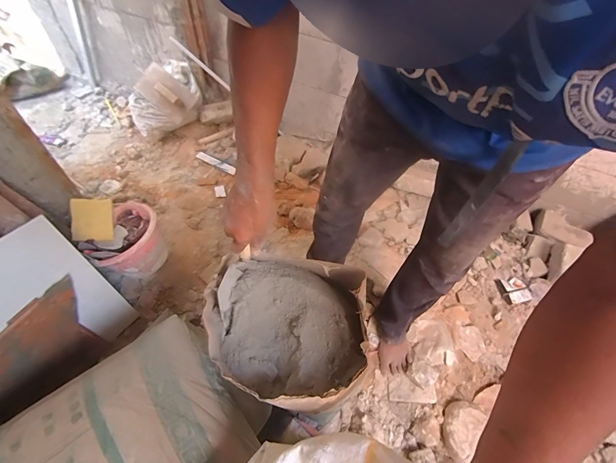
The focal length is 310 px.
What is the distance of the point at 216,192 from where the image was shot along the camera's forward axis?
1333 millimetres

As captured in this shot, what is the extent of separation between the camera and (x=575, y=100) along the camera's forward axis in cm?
20.4

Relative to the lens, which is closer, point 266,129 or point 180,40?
point 266,129

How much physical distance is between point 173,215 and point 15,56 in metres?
1.216

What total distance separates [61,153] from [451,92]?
172.7 cm

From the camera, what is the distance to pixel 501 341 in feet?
3.340

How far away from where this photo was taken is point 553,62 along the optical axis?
0.191 metres

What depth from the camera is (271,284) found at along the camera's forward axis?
603 millimetres

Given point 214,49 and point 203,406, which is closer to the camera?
point 203,406

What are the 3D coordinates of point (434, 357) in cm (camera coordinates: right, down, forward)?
(39.7, 39.5, 96.9)

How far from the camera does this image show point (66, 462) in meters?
0.474

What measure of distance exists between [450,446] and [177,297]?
890 millimetres

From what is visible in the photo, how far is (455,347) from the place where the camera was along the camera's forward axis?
1000 millimetres

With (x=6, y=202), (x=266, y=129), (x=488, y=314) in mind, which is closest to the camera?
(x=266, y=129)

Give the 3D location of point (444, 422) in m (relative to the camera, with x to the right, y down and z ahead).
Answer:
(0.385, 0.535, 0.869)

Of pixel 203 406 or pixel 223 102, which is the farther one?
pixel 223 102

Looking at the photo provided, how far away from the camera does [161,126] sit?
146.6 cm

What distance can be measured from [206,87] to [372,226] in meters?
0.987

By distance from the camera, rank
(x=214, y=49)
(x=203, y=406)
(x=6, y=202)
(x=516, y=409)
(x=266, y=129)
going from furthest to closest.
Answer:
(x=214, y=49)
(x=6, y=202)
(x=203, y=406)
(x=266, y=129)
(x=516, y=409)

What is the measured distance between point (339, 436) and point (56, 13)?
202.5 cm

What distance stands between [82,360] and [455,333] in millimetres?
1106

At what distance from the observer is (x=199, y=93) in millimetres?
1423

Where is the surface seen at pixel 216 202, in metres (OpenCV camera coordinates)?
(-0.385, -0.120, 1.297)
